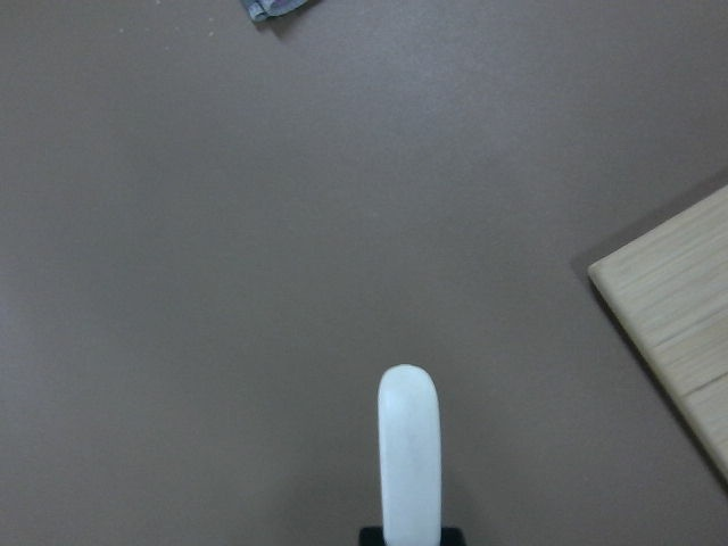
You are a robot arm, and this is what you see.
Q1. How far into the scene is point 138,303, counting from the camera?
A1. about 29.0 cm

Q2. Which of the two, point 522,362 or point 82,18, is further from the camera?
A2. point 82,18

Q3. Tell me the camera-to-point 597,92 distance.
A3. about 24.4 cm

